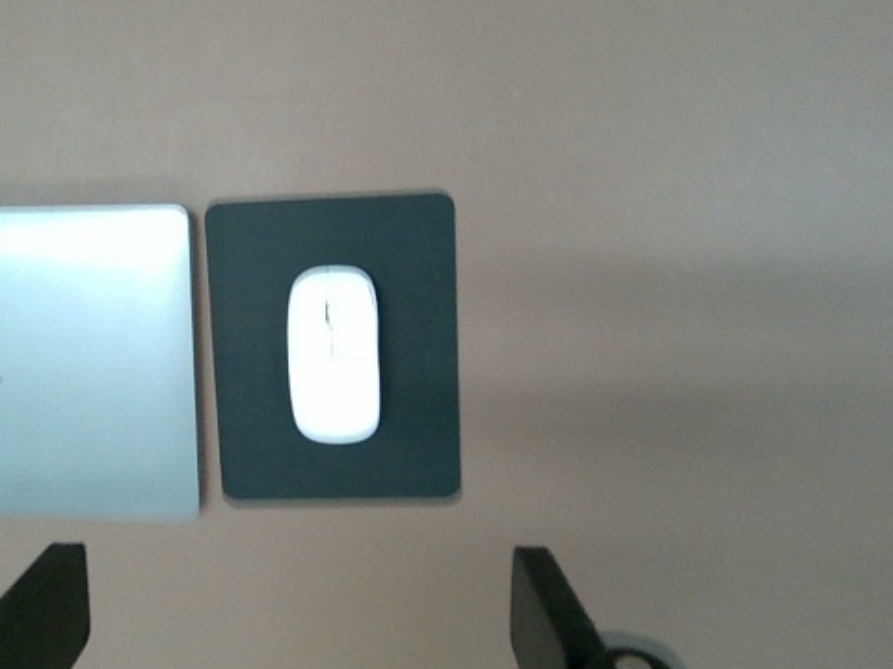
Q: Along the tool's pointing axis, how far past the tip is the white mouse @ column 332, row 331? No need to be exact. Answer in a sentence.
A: Projected onto the approach axis, the distance from the fingertips to the white mouse @ column 332, row 331 comes to 30cm.
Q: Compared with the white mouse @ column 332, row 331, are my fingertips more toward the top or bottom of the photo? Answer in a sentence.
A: The fingertips are nearer the bottom of the photo than the white mouse @ column 332, row 331.
